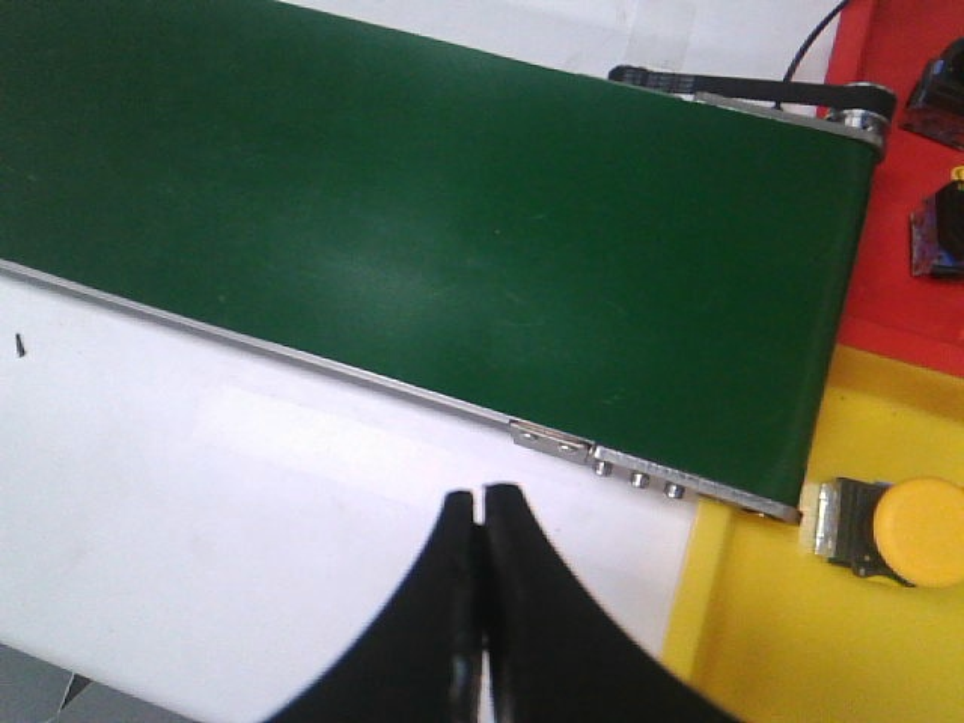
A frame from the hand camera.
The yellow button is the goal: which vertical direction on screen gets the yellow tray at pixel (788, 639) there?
up
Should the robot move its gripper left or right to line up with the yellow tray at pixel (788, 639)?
right
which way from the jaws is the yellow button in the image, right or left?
right
